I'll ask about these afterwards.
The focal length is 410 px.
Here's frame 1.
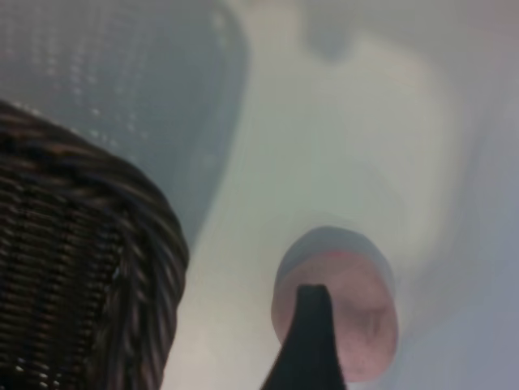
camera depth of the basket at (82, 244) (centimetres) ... 23.7
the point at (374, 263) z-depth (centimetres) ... 24.0
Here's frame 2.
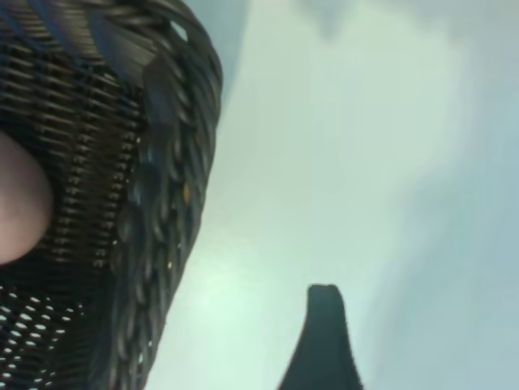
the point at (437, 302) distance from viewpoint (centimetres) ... 24.3
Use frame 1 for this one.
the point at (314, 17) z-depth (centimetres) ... 23.6
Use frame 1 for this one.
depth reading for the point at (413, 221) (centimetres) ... 24.1
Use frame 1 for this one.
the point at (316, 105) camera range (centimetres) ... 23.8
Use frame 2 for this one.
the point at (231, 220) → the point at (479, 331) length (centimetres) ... 15.8
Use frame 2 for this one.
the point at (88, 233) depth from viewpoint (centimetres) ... 23.1
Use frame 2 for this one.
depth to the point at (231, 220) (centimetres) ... 23.8
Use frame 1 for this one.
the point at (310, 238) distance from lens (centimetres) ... 24.1
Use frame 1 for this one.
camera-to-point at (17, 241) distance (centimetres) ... 23.6
